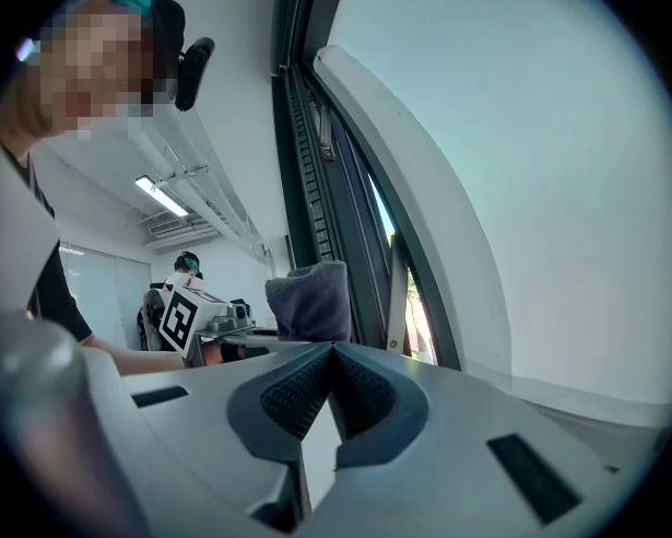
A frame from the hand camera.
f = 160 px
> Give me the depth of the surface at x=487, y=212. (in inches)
5.4
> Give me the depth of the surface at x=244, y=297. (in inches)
110.4
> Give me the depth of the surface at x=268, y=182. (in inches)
30.5
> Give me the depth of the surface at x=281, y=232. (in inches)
61.8
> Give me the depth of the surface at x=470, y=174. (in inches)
5.4
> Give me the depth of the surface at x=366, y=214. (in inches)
10.2
